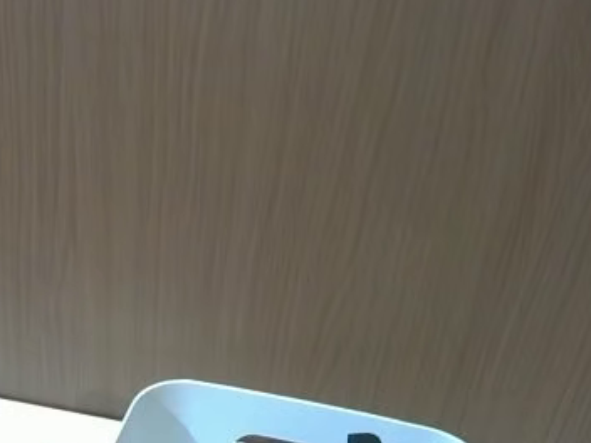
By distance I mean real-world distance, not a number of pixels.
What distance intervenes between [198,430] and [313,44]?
0.230 metres

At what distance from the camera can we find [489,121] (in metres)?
0.389

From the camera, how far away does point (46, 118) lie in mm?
400

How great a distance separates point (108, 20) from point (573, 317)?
1.103 ft

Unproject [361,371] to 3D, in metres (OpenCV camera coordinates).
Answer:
(0.045, 0.105, 0.465)

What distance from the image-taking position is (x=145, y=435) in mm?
363

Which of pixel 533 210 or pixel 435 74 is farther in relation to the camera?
pixel 533 210

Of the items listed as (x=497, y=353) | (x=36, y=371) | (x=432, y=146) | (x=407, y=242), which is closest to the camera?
(x=432, y=146)

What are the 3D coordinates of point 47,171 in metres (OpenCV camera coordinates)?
(-0.161, -0.033, 0.415)

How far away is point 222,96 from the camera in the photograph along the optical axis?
39.0cm

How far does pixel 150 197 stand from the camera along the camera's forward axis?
1.373 ft

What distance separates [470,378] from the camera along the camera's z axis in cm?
46.2

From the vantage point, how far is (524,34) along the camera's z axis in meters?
0.370

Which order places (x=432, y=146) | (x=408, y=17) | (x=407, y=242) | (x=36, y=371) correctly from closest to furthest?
(x=408, y=17)
(x=432, y=146)
(x=407, y=242)
(x=36, y=371)

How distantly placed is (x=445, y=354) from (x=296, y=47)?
225 mm

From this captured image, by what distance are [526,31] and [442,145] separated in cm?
7.1

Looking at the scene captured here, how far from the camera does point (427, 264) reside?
42.8cm

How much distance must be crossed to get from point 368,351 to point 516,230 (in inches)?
4.85

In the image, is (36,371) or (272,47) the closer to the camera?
(272,47)

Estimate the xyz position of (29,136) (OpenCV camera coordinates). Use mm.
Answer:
(-169, -55, 406)

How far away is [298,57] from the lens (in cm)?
37.9

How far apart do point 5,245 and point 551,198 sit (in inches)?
13.78
